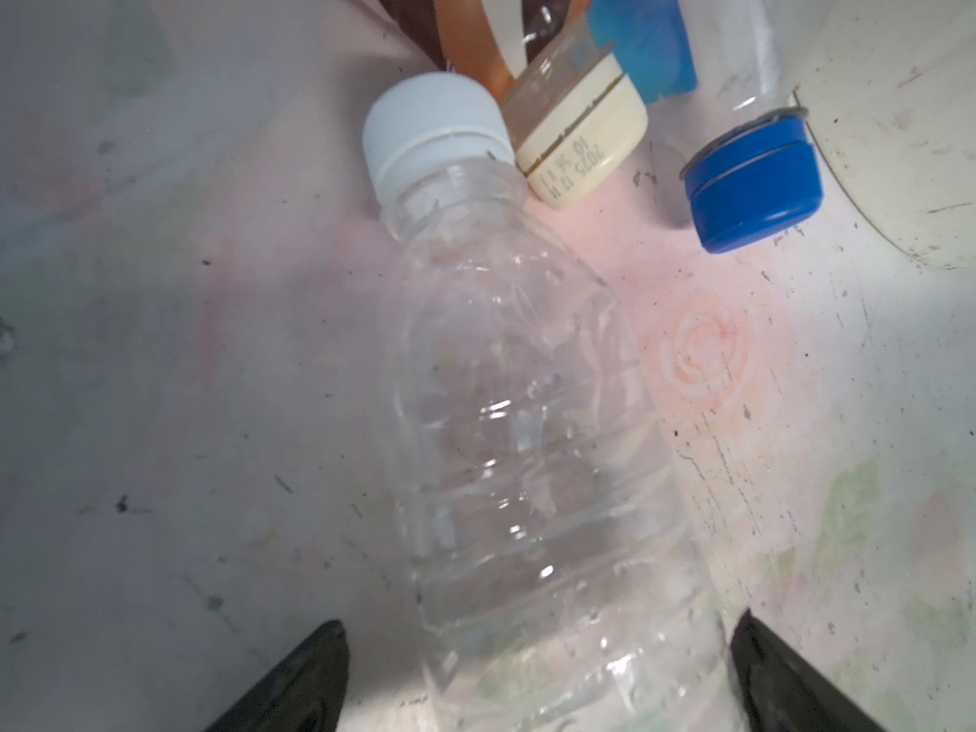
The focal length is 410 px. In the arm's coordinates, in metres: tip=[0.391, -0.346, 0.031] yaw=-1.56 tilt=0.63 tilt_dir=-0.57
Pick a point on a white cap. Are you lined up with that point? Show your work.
White cap: at (436, 120)
Where the gripper would land if lowered vertically: (503, 599)
Error right in the picture ≈ -0.024 m
Error up in the picture ≈ 0.103 m
Picture right, in the arm's axes = (cos(yaw), sin(yaw)) = (cos(-1.56), sin(-1.56)) = (0.011, -1.000)
Picture up, in the arm's axes = (-sin(yaw), cos(yaw)) = (1.000, 0.011)
Move = error right · picture right + error up · picture up = -0.024 · (0.011, -1.000) + 0.103 · (1.000, 0.011) = (0.103, 0.025) m
Target = tip + move = (0.391, -0.346) + (0.103, 0.025) = (0.494, -0.321) m
Distance to move = √(0.103² + 0.025²) = 0.106 m
Lined up (within 0.02 m)? 0.106 ≥ 0.02, so no
